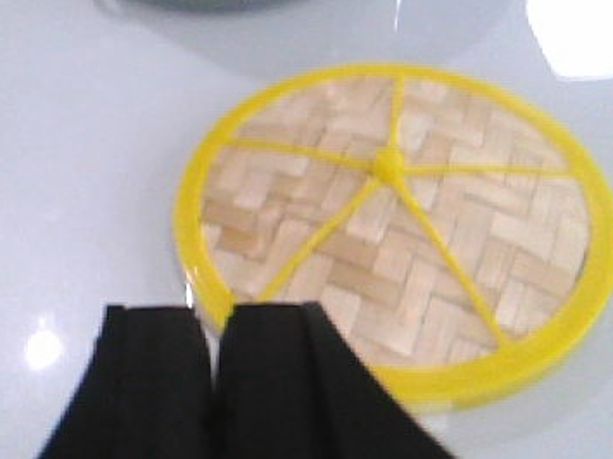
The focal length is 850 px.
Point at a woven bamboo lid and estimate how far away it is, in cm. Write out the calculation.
Location: (404, 197)
Opposite edges: (201, 146), (603, 304)
Size in pixels = √((603 - 201)² + (304 - 146)²) = 432 px
Physical size ≈ 21.4 cm
Depth = focal length × physical size / size in pixels = 850 × 21.4 / 432 = 42.1 cm
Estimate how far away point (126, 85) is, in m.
0.552
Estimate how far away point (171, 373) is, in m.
0.099
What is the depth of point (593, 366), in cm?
38.8
